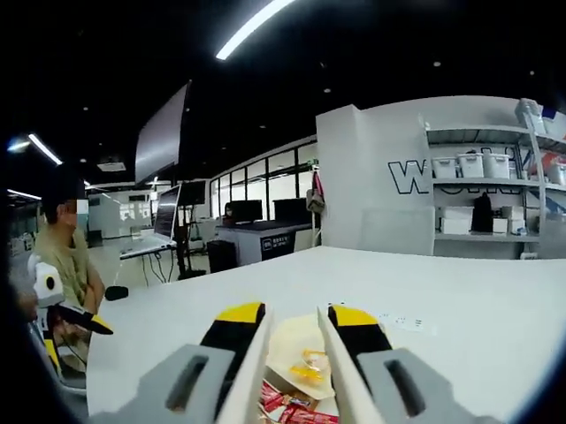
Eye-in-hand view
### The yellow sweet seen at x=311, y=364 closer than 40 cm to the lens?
yes

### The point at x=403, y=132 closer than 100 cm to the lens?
no

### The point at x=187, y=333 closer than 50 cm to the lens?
yes

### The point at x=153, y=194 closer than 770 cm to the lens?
yes

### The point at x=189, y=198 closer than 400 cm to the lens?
yes

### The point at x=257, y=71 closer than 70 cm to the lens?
no

